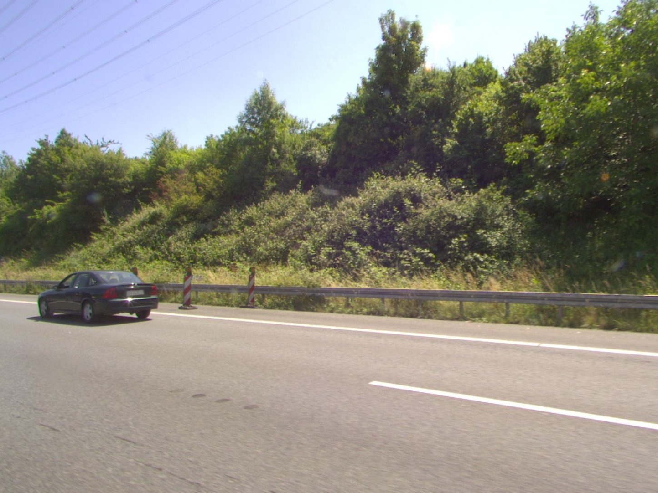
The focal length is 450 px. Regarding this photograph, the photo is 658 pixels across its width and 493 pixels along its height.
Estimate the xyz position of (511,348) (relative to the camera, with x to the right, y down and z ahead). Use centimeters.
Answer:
(334, 179, 784)

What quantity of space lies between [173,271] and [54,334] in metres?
13.8

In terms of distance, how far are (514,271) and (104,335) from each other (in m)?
11.9

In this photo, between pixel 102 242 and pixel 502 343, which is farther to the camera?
pixel 102 242

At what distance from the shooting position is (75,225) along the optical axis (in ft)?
130

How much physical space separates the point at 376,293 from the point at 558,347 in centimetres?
701

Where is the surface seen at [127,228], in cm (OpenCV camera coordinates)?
(-1408, -119, 3314)

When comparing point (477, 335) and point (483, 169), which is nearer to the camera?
point (477, 335)

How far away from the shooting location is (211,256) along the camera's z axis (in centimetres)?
2535

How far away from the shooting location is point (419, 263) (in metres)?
16.5

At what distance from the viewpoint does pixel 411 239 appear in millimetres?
18088

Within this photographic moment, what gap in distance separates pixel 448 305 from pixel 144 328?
8.14 meters

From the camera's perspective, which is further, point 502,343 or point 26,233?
point 26,233

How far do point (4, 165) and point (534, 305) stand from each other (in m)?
71.3

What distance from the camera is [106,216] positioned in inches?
1531

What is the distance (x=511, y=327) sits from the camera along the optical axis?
10573mm

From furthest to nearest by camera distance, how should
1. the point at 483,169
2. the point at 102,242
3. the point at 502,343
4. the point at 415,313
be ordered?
the point at 102,242 > the point at 483,169 > the point at 415,313 > the point at 502,343

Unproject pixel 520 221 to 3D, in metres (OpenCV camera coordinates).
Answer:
(6.94, -0.89, 15.63)

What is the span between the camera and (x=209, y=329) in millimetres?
11184

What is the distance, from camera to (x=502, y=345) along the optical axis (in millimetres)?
8157

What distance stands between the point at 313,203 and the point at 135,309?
13431mm

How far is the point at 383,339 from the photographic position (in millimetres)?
9181

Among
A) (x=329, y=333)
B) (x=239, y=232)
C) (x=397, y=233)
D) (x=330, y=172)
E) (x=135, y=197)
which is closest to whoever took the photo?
(x=329, y=333)
